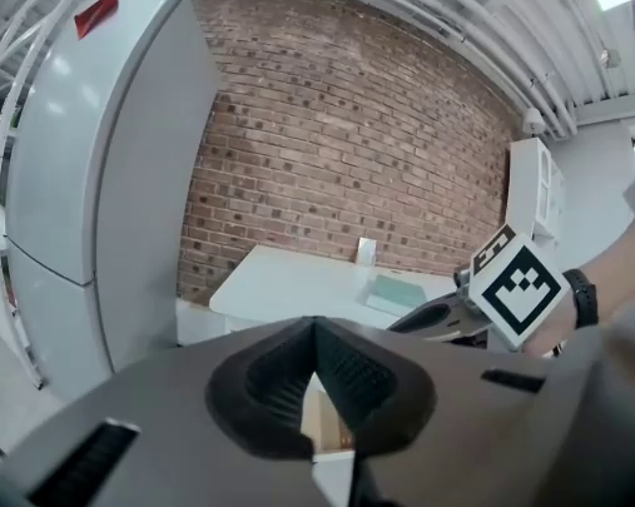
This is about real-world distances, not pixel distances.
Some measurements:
1. How far is the spot at pixel (227, 296) located from the spot at pixel (309, 63)?
Approx. 114.0 cm.
2. How far is the spot at pixel (308, 110) located from the spot at pixel (251, 235)?
Approx. 68.5 cm.
3. How far is the spot at pixel (427, 269) located from the spot at pixel (427, 230)?
Approx. 24.9 cm.
4. distance from camera to the spot at pixel (152, 113)?
Approx. 32.6 cm.
